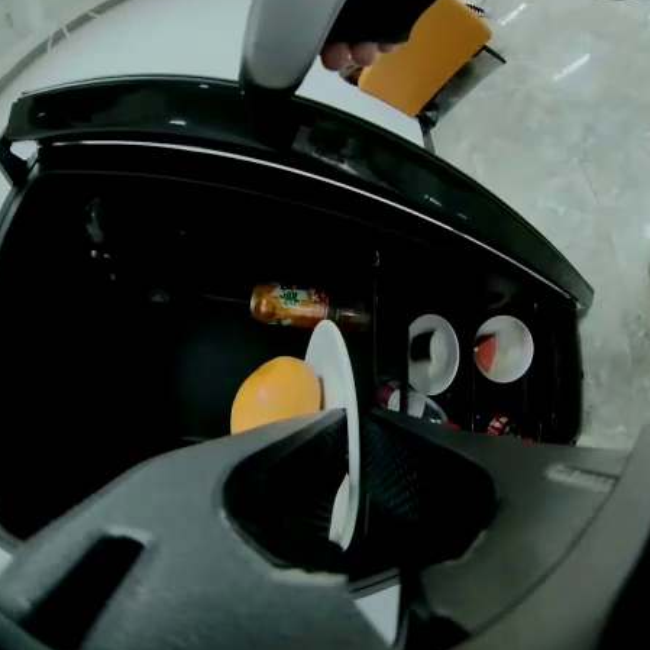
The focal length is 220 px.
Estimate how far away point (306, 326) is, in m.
0.323
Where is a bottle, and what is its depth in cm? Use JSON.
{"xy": [291, 304], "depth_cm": 30.5}
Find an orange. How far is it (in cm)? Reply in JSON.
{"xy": [275, 394], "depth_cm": 14.1}
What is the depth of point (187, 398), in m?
0.339
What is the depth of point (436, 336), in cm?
37.4
